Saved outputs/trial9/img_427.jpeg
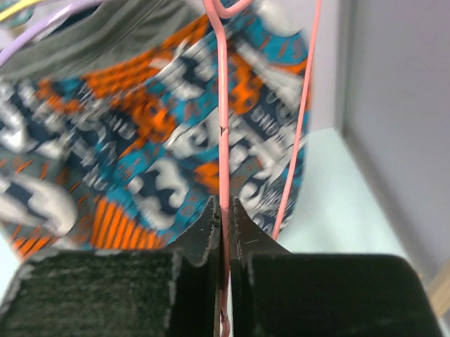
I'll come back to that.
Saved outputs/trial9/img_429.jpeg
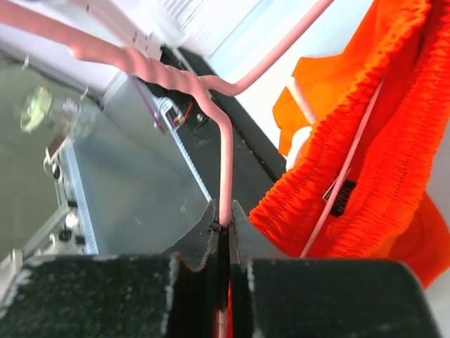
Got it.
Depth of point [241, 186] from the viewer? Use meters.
Along the camera's viewing axis, point [241, 186] is 0.517 m out.
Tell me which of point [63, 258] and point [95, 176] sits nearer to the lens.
Of point [63, 258] and point [95, 176], the one in front from the camera's view is point [63, 258].
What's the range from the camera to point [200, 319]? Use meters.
The depth at point [200, 319] is 0.056 m.
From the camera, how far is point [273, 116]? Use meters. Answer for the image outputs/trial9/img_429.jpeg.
The camera's distance to point [273, 116] comes out to 0.516 m.
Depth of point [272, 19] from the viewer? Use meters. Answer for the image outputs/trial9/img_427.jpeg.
Point [272, 19] sits 0.281 m from the camera.
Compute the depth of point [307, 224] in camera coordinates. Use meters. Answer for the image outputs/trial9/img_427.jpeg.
The depth at point [307, 224] is 0.572 m.
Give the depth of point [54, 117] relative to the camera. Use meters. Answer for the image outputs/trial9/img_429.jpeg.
The camera sees point [54, 117] at a depth of 0.789 m.
